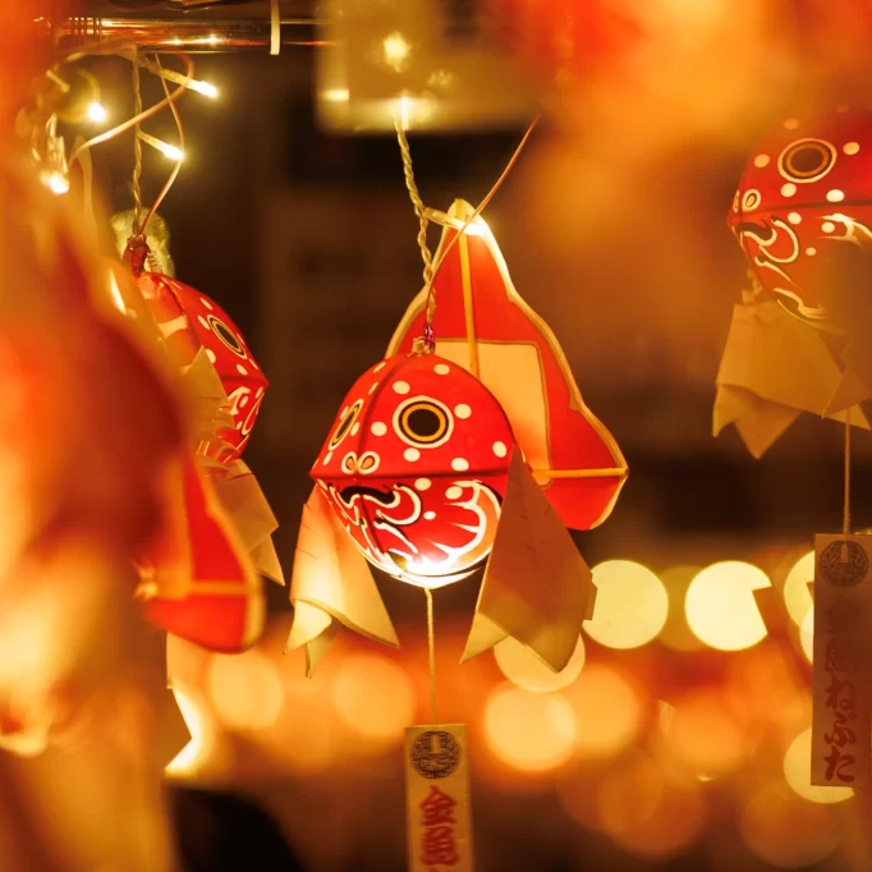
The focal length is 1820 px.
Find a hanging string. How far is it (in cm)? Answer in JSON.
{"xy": [422, 235], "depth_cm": 95.9}
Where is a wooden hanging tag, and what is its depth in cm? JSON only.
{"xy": [841, 661], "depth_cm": 99.2}
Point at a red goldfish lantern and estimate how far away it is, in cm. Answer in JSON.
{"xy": [460, 472], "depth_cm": 88.5}
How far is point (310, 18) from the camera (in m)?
0.97
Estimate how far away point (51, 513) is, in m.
0.65
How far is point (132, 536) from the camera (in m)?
0.65
